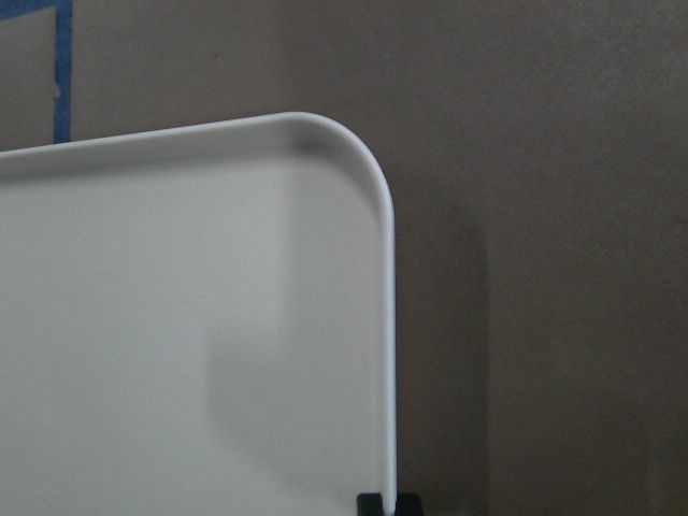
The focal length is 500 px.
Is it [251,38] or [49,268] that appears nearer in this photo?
[251,38]

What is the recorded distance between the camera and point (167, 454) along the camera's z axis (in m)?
0.189

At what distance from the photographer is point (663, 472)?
0.136 m

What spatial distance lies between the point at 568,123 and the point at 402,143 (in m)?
0.051

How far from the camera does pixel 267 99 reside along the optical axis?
188mm

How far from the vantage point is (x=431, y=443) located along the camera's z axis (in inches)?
6.26

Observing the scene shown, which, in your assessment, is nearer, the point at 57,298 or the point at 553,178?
the point at 553,178

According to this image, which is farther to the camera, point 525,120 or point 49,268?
point 49,268

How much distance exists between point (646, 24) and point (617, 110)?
25 millimetres

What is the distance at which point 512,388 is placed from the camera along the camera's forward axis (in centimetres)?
15.1

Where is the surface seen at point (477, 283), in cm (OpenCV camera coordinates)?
(4.1, 0.8, 15.5)

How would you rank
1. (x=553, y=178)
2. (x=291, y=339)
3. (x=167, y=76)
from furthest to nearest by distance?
(x=167, y=76) > (x=291, y=339) > (x=553, y=178)

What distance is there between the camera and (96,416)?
20.1 cm

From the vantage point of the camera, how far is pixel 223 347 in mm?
184

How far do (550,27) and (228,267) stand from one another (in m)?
0.134

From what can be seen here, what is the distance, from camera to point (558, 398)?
146 millimetres

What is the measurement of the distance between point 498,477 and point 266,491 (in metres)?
0.079

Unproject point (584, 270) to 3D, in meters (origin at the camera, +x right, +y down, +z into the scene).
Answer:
(0.070, 0.004, 0.145)

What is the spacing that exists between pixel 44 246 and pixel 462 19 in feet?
0.631

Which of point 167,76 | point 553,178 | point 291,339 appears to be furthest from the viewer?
point 167,76

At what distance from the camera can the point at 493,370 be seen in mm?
153

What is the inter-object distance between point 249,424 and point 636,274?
0.134 metres

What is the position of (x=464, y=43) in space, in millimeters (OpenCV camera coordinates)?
(39, -69, 161)
